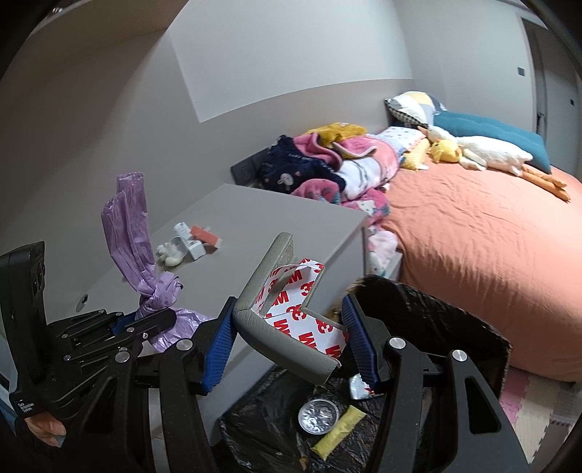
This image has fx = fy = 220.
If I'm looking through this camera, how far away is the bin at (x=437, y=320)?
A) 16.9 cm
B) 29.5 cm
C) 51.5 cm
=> B
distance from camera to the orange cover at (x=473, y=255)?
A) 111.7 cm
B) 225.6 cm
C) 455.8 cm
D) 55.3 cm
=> D
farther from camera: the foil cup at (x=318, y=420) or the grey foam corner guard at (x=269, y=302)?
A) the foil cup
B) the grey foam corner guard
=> A
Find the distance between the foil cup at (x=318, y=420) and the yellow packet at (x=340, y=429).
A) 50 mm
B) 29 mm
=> A
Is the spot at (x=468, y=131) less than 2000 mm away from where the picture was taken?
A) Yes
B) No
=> A
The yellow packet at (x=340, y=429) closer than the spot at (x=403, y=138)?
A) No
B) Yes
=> B
